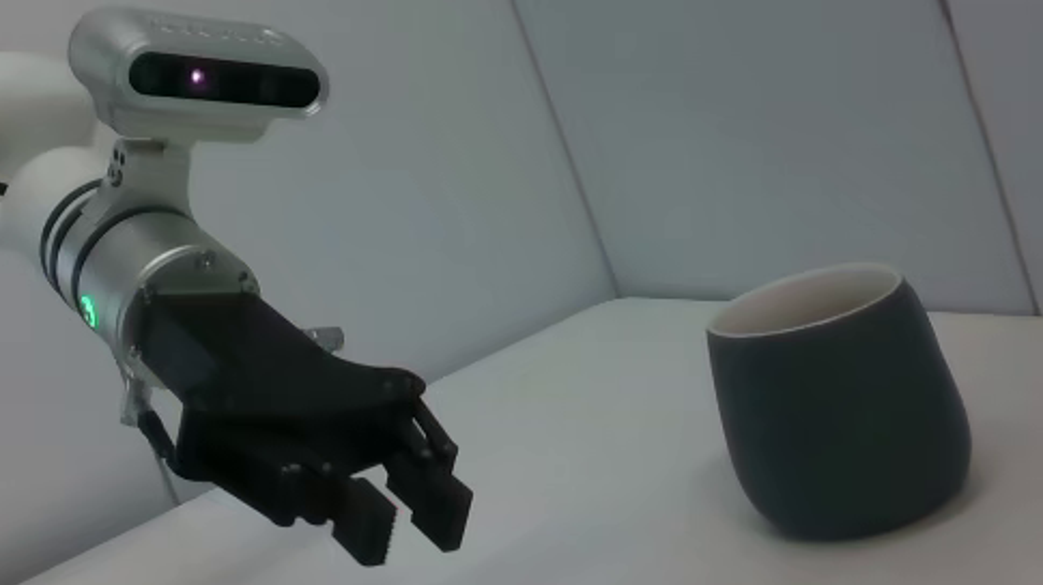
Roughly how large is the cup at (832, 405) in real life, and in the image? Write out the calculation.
True size ≈ 8.9 cm
Edges: (726, 436), (950, 372)
Size in pixels = √((950 - 726)² + (436 - 372)²) = 233 px
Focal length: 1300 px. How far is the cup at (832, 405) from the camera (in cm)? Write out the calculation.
Distance = focal length × true size / size in pixels = 1300 × 8.9 / 233 = 49.7 cm
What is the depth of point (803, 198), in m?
0.79
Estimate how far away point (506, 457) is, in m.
0.75
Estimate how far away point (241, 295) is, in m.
0.52
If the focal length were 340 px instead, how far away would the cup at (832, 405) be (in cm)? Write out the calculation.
Distance = focal length × true size / size in pixels = 340 × 8.9 / 233 = 13.0 cm
